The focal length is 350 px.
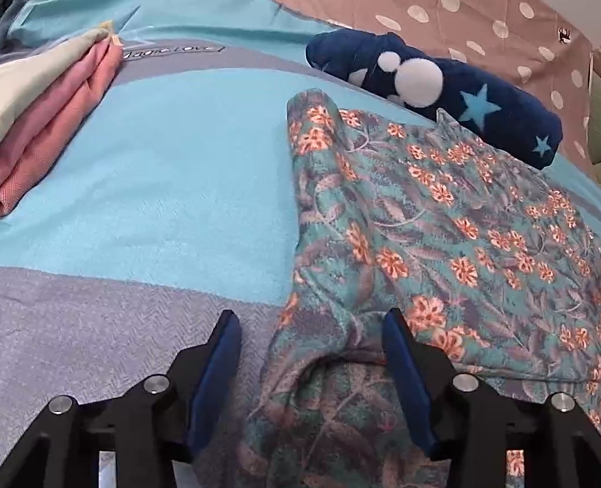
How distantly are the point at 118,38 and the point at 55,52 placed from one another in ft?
0.658

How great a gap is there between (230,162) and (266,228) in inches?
2.22

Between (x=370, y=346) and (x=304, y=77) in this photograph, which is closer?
(x=370, y=346)

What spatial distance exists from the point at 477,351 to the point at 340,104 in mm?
221

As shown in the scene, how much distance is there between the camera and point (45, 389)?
0.096 m

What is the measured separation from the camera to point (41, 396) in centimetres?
9.4

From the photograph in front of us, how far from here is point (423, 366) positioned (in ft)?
0.278

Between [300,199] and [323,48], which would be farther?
[323,48]

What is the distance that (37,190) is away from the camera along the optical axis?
0.624 feet

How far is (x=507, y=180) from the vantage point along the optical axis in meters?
0.276

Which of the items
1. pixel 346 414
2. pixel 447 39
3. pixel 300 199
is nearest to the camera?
pixel 346 414

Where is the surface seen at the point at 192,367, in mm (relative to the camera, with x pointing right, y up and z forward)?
(-30, -34, 86)

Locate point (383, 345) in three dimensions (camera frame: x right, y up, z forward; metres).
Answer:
(0.029, -0.035, 0.114)

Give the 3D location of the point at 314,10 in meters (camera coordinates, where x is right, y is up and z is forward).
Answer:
(0.025, 0.472, 0.581)

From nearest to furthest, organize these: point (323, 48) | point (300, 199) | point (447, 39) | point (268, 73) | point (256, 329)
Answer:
point (256, 329) → point (300, 199) → point (268, 73) → point (323, 48) → point (447, 39)

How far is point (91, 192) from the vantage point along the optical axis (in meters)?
0.177

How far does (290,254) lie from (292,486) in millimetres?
95

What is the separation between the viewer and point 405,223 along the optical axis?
17.8 cm

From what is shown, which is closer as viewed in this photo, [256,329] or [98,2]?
[256,329]

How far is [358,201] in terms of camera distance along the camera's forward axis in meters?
0.171

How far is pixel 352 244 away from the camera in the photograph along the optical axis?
0.142 metres

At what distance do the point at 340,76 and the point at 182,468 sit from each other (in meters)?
0.444

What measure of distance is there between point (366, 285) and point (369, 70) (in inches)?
13.92
